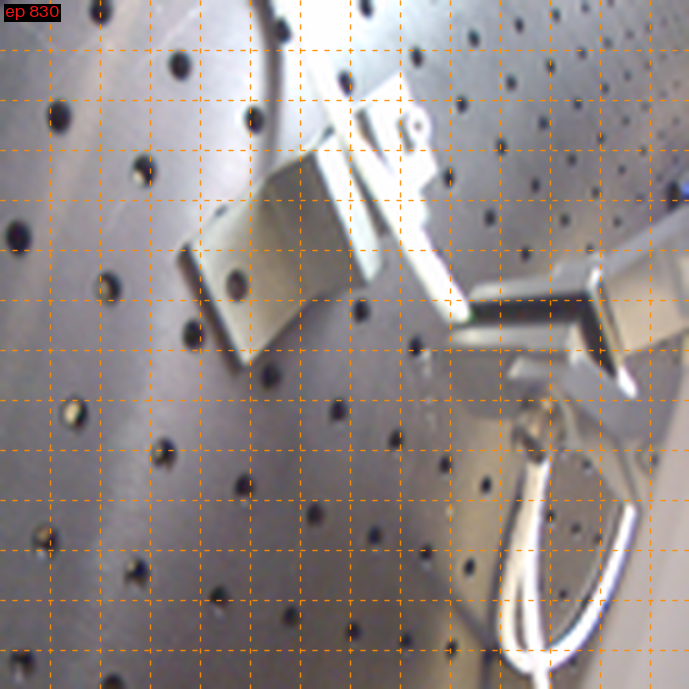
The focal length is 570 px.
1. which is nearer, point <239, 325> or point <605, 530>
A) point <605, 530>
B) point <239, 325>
B
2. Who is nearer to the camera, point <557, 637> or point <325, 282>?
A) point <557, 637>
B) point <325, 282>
B
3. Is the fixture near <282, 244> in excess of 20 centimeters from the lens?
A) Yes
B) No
B
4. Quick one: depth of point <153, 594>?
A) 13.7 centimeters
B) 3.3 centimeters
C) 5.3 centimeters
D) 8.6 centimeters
A
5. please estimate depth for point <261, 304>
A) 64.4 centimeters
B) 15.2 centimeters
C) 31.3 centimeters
B
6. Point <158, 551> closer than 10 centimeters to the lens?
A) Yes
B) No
B
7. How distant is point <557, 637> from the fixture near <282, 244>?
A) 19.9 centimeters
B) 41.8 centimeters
A
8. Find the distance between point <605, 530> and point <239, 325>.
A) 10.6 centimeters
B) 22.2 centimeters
B
